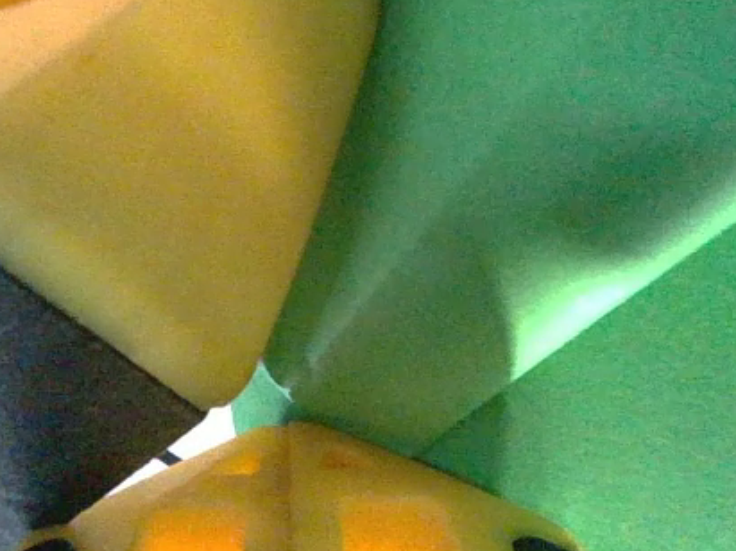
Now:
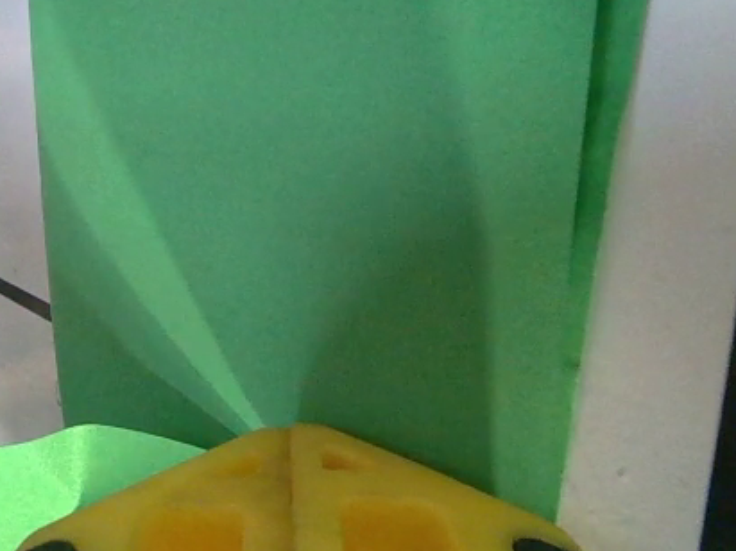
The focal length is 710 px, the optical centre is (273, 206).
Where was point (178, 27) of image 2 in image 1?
out of view
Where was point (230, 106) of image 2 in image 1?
out of view
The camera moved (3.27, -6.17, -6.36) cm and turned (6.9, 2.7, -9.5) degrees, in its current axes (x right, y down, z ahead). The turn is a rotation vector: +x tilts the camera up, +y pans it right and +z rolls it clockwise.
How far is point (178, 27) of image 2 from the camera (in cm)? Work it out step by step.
Same point in image 1: out of view, so can't triangulate
Depth: about 10.1 cm
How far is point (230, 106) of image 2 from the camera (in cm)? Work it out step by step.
Same point in image 1: out of view, so can't triangulate
Depth: about 9.6 cm
